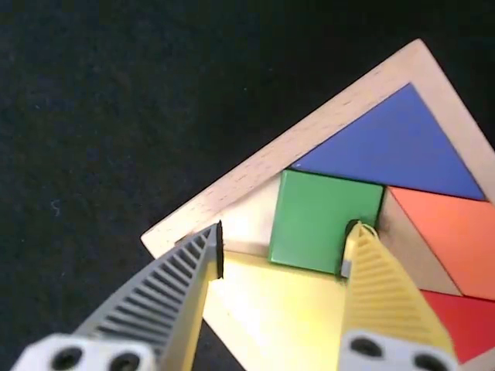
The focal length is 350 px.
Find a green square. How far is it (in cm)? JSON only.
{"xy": [321, 220], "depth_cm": 12.7}
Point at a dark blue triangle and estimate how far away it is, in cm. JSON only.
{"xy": [394, 148], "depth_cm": 11.9}
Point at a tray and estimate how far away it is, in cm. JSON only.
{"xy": [255, 176], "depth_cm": 12.7}
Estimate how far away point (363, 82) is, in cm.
11.6
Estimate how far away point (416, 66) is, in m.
0.11
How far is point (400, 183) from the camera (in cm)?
12.1
